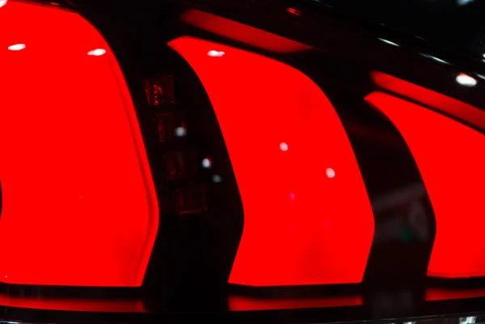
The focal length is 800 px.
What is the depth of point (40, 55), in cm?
36.5
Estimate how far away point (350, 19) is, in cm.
28.9
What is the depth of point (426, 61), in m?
0.297
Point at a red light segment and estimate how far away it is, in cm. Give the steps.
Position in the image: (285, 170)
Edges: (234, 49), (331, 282)
Apparent size = sqrt((331 - 234)^2 + (282 - 49)^2) = 252 px
Physical size: about 12.0 cm
Distance = focal length * physical size / apparent size = 800 * 12.0 / 252 = 38.1 cm
